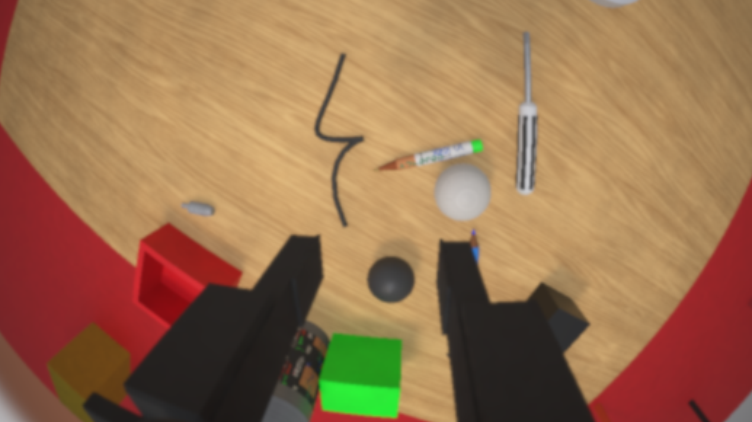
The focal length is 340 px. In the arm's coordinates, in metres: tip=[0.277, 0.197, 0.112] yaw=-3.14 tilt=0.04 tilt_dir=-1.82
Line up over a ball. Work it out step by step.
Ball: at (463, 191)
Where the gripper would land: (393, 173)
Error right in the image ≈ 0.049 m
Error up in the image ≈ -0.001 m
Image right, in the arm's axes = (cos(yaw), sin(yaw)) = (cos(-3.14), sin(-3.14)) = (-1.000, -0.002)
Image up, in the arm's axes = (-sin(yaw), cos(yaw)) = (0.002, -1.000)
Move = error right · image right + error up · image up = 0.049 · (-1.000, -0.002) + (-0.001) · (0.002, -1.000) = (-0.049, 0.001) m
New position = tip + move = (0.277, 0.197) + (-0.049, 0.001) = (0.228, 0.198) m
Length of the move = √((-0.049)² + 0.001²) = 0.049 m
Lined up already (within 0.02 m)? 0.049 ≥ 0.02, so no
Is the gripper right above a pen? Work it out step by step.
Pen: at (434, 156)
Where the gripper would land: (393, 173)
Error right in the image ≈ 0.031 m
Error up in the image ≈ 0.017 m
Image right, in the arm's axes = (cos(yaw), sin(yaw)) = (cos(-3.14), sin(-3.14)) = (-1.000, -0.002)
Image up, in the arm's axes = (-sin(yaw), cos(yaw)) = (0.002, -1.000)
Move = error right · image right + error up · image up = 0.031 · (-1.000, -0.002) + 0.017 · (0.002, -1.000) = (-0.031, -0.017) m
New position = tip + move = (0.277, 0.197) + (-0.031, -0.017) = (0.246, 0.180) m
Length of the move = √((-0.031)² + (-0.017)²) = 0.035 m
Lined up (within 0.02 m)? 0.035 ≥ 0.02, so no
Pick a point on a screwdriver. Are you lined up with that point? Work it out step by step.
Screwdriver: at (527, 130)
Where the gripper would land: (393, 173)
Error right in the image ≈ 0.102 m
Error up in the image ≈ 0.040 m
Image right, in the arm's axes = (cos(yaw), sin(yaw)) = (cos(-3.14), sin(-3.14)) = (-1.000, -0.002)
Image up, in the arm's axes = (-sin(yaw), cos(yaw)) = (0.002, -1.000)
Move = error right · image right + error up · image up = 0.102 · (-1.000, -0.002) + 0.040 · (0.002, -1.000) = (-0.102, -0.040) m
New position = tip + move = (0.277, 0.197) + (-0.102, -0.040) = (0.175, 0.157) m
Length of the move = √((-0.102)² + (-0.040)²) = 0.110 m
Lined up (within 0.02 m)? 0.110 ≥ 0.02, so no
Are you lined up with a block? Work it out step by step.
Block: at (362, 376)
Where the gripper would land: (393, 173)
Error right in the image ≈ -0.021 m
Error up in the image ≈ -0.164 m
Image right, in the arm's axes = (cos(yaw), sin(yaw)) = (cos(-3.14), sin(-3.14)) = (-1.000, -0.002)
Image up, in the arm's axes = (-sin(yaw), cos(yaw)) = (0.002, -1.000)
Move = error right · image right + error up · image up = -0.021 · (-1.000, -0.002) + (-0.164) · (0.002, -1.000) = (0.021, 0.164) m
New position = tip + move = (0.277, 0.197) + (0.021, 0.164) = (0.298, 0.361) m
Length of the move = √(0.021² + 0.164²) = 0.165 m
Lined up (within 0.02 m)? 0.165 ≥ 0.02, so no
